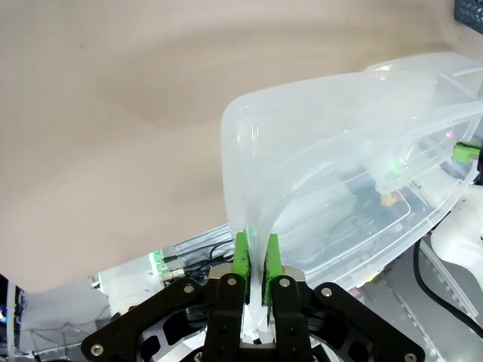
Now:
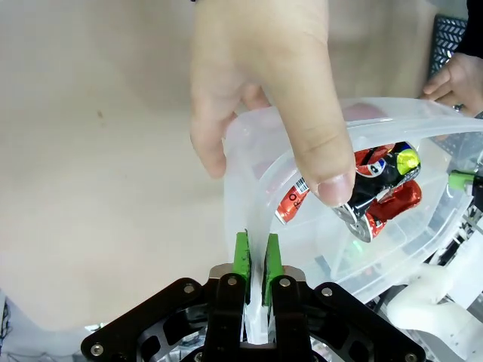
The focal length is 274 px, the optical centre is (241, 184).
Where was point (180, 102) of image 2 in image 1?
out of view
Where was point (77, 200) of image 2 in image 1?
[24, 92]
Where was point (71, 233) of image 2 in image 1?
[24, 145]
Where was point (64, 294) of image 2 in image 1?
[37, 240]
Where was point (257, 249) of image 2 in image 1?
moved
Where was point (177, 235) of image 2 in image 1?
[167, 132]
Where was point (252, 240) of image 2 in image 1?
moved
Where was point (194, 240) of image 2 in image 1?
[192, 138]
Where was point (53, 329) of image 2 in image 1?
[38, 290]
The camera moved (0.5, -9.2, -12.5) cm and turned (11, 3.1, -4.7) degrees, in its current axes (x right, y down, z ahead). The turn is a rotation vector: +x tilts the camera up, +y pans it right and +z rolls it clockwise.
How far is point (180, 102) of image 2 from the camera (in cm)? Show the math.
In image 1: out of view, so can't triangulate
Depth by eye ≈ 31.5 cm
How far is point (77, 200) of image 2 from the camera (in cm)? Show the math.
In image 1: (24, 92)
Lens distortion: too large to triangulate
Depth by eye ≈ 32.8 cm
